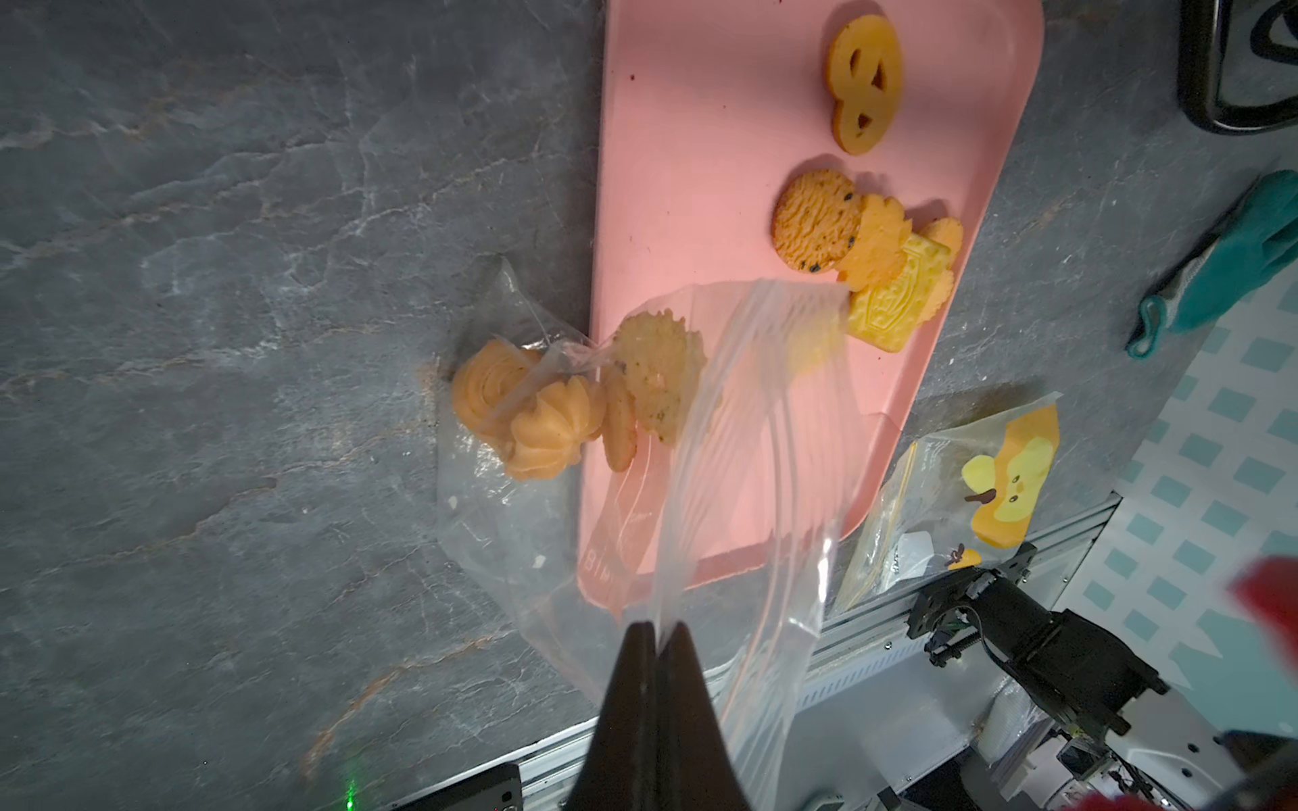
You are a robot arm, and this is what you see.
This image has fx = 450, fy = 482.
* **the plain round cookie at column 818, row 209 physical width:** 4.0 cm
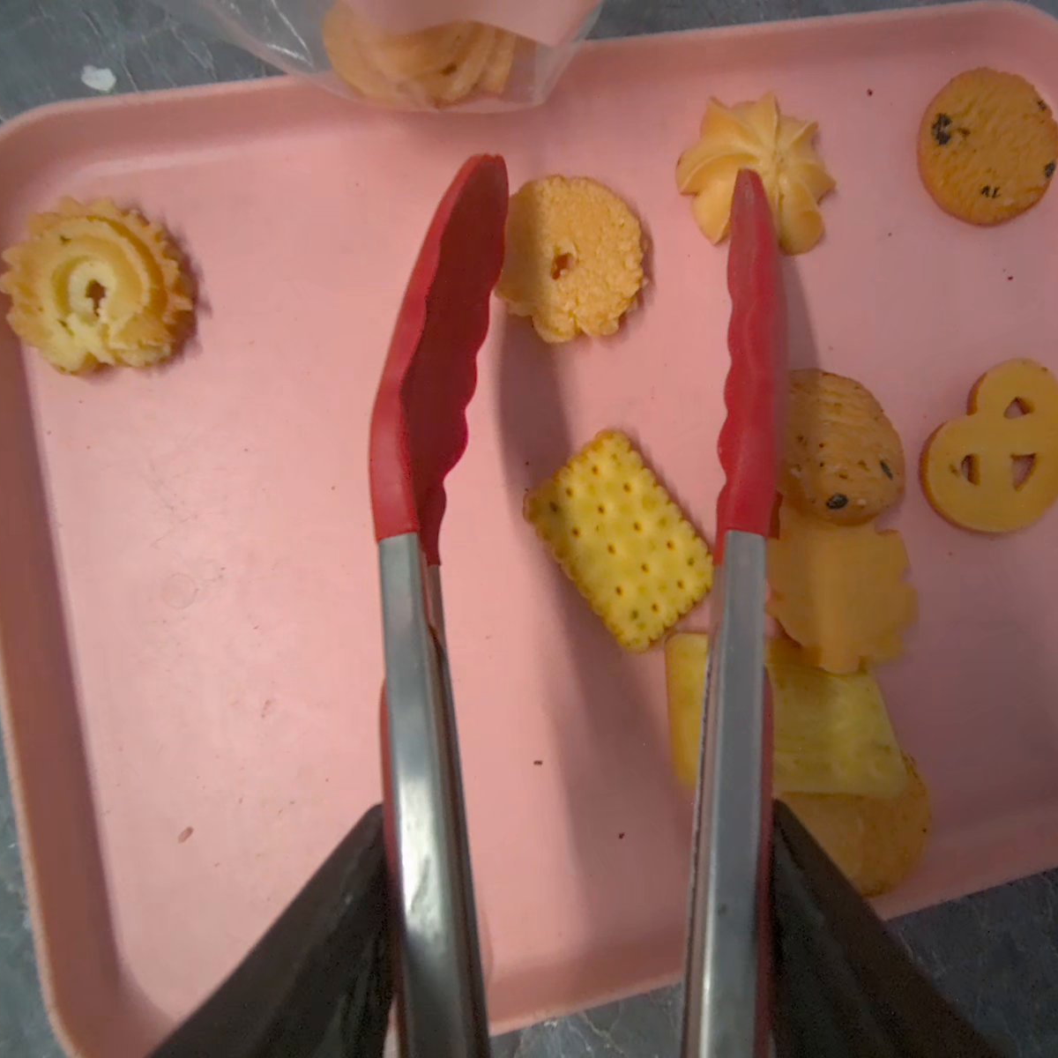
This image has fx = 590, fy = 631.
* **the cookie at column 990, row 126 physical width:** 4.2 cm
